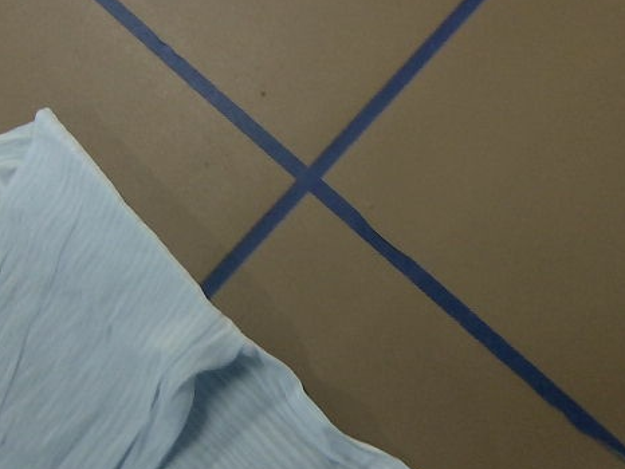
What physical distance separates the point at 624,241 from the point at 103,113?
310 mm

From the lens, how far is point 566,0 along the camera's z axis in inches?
14.61

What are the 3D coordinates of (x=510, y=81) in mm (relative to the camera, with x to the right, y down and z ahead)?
(116, -90, 363)

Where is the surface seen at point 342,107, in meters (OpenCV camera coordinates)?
(0.018, -0.076, 0.367)

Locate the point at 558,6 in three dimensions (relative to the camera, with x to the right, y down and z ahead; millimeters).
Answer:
(148, -138, 371)

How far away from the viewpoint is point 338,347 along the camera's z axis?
0.338 metres

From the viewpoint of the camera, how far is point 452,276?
34.0 cm

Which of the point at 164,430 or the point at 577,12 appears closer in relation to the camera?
the point at 164,430

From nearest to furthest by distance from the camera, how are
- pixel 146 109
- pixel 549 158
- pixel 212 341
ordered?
pixel 212 341
pixel 549 158
pixel 146 109

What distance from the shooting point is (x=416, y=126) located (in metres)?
0.360

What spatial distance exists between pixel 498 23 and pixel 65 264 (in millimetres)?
293

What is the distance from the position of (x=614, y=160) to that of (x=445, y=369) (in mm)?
151

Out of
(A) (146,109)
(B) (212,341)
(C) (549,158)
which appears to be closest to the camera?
(B) (212,341)

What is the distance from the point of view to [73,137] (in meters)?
0.376

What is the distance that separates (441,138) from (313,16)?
0.112 meters

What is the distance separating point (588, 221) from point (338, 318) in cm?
14.5

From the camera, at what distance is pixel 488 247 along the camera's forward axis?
0.342 meters

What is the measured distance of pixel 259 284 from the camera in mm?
349

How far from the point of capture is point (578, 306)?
331 millimetres

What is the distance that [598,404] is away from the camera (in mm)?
321

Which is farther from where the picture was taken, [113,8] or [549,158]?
[113,8]

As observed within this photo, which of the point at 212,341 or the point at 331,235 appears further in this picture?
the point at 331,235

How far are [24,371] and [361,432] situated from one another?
18.9 centimetres
